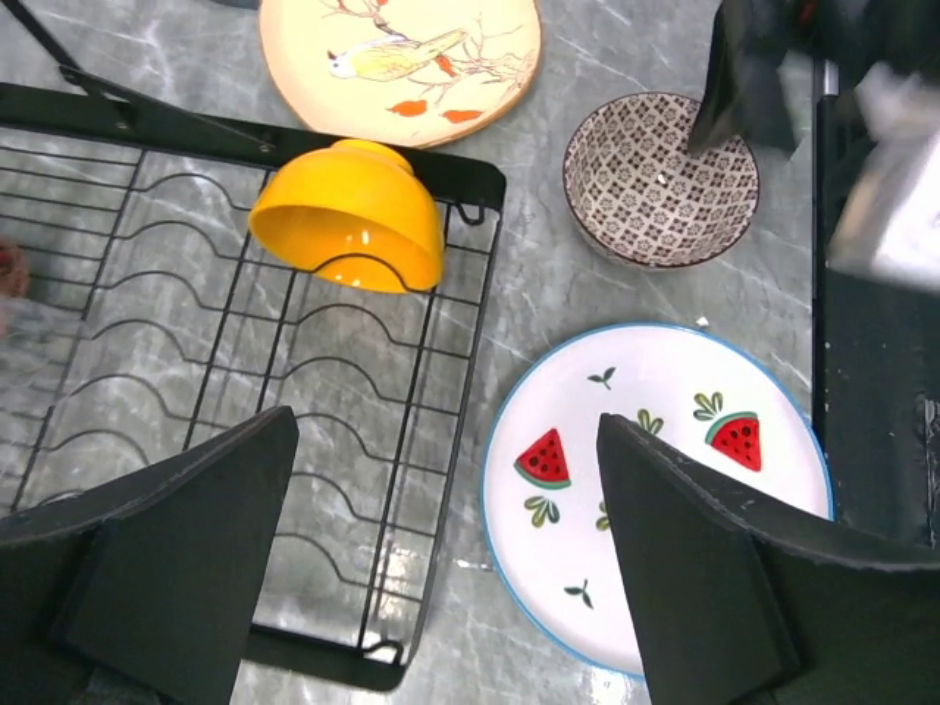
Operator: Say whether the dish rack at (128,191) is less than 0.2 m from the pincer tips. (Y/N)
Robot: N
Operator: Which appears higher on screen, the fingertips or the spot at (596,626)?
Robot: the fingertips
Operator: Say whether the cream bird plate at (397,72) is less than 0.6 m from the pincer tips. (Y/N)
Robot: Y
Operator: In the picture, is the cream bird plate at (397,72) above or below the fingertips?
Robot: above
